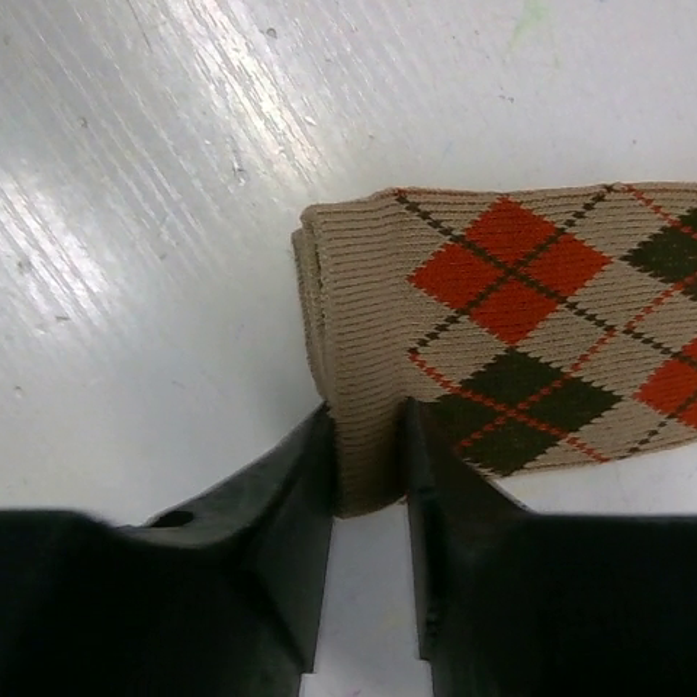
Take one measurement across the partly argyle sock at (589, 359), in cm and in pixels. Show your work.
Actual span ≈ 7.6 cm
Endpoints: (569, 189), (602, 460)
Span in pixels = √((602 - 569)² + (460 - 189)²) = 273 px
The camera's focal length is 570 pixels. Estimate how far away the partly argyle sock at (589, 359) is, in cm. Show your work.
Distance from the camera = focal length × actual span / span in pixels = 570 × 7.6 / 273 = 15.9 cm
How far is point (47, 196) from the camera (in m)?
0.129
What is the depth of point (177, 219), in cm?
13.5
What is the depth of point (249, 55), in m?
0.132
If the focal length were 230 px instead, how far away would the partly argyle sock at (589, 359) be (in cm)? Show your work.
Distance from the camera = focal length × actual span / span in pixels = 230 × 7.6 / 273 = 6.4 cm
